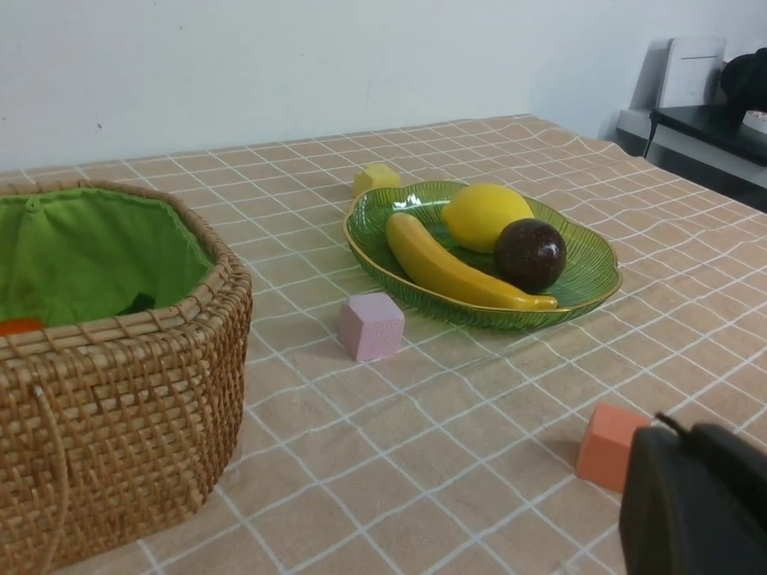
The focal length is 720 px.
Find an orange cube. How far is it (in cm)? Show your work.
Pixel: (606, 446)
Opposite edges: (595, 484), (625, 409)
Size in pixels = √((625 − 595)² + (484 − 409)²) = 81 px
Physical size ≈ 5.1 cm
Depth = focal length × physical size ÷ size in pixels = 720 × 5.1 ÷ 81 = 45.3 cm
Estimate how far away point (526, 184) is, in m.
0.94
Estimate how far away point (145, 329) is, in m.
0.31
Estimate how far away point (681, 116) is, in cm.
139.0
